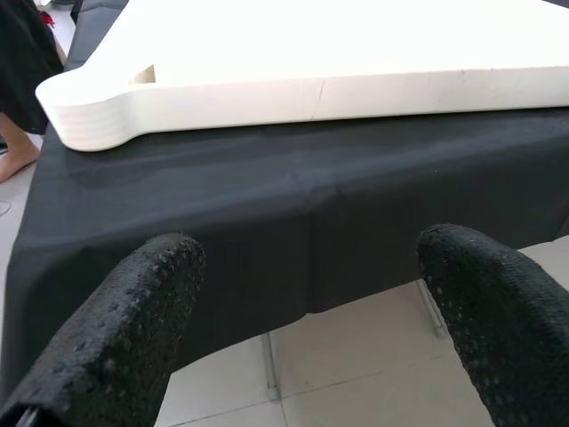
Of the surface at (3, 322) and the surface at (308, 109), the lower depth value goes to the surface at (3, 322).
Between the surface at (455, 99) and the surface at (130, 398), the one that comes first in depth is the surface at (130, 398).
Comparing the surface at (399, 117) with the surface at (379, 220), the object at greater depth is the surface at (399, 117).
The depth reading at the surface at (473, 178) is 254 mm.
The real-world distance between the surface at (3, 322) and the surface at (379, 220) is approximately 219 mm.
